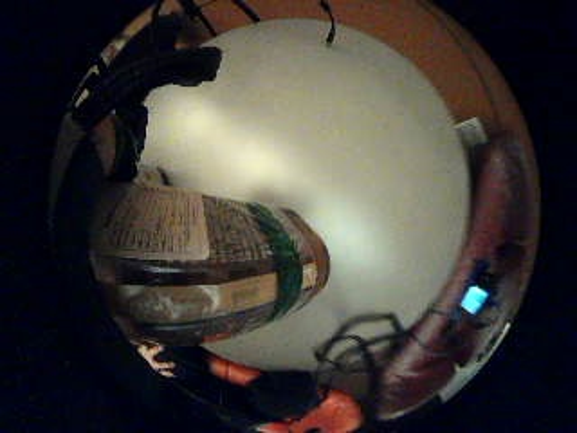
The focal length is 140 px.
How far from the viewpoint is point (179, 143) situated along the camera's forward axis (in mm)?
182

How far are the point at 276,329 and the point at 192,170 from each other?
0.294 metres

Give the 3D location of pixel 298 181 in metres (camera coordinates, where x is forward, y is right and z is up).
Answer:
(0.164, 0.007, 0.033)

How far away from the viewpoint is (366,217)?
0.522 ft

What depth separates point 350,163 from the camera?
0.158 metres

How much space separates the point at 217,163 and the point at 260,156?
0.218ft

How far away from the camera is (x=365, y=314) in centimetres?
16.6

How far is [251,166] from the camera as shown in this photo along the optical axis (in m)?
0.170

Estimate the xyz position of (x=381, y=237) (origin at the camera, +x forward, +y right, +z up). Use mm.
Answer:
(159, 117, -38)

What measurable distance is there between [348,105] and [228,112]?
0.181 metres

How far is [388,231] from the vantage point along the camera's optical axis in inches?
6.19

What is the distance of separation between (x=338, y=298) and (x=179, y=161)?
334mm

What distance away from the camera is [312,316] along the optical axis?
0.171 metres

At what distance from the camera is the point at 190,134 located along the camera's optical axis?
0.588ft

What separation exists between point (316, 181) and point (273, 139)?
0.258ft

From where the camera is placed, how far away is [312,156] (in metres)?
0.161

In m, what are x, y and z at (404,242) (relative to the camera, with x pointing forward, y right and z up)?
(0.156, 0.160, -0.049)

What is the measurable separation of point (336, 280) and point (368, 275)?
4.8 cm
